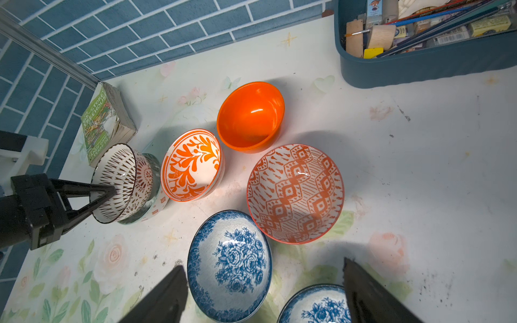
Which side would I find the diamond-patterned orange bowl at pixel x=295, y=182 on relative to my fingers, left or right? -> Right
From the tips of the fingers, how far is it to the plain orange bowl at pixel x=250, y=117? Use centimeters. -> Approx. 26.6 centimetres
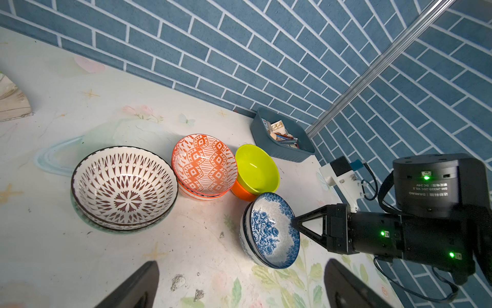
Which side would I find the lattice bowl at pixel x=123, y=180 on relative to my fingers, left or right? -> Left
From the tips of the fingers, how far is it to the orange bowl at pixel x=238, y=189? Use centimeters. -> Approx. 25.3 centimetres
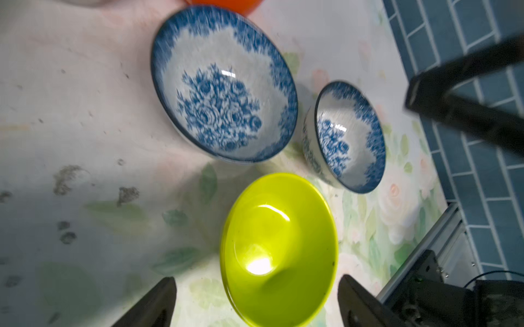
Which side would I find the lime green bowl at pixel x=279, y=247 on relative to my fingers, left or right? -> Right
